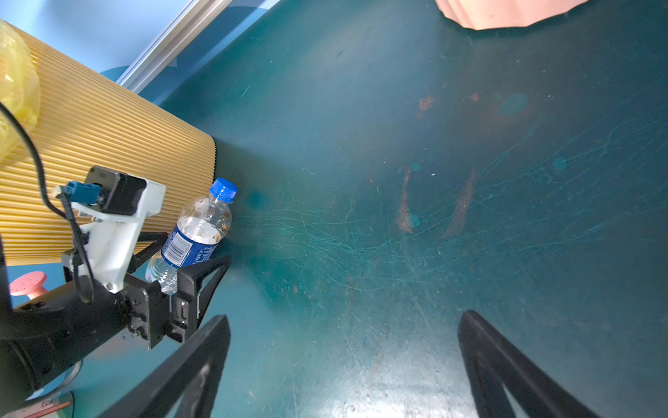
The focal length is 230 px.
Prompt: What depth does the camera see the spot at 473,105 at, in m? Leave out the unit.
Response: 0.201

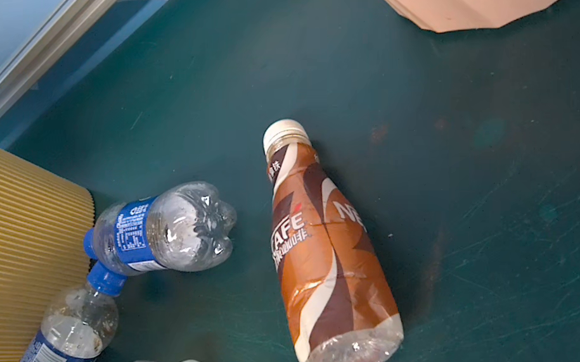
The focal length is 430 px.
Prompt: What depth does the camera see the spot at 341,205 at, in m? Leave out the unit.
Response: 0.246

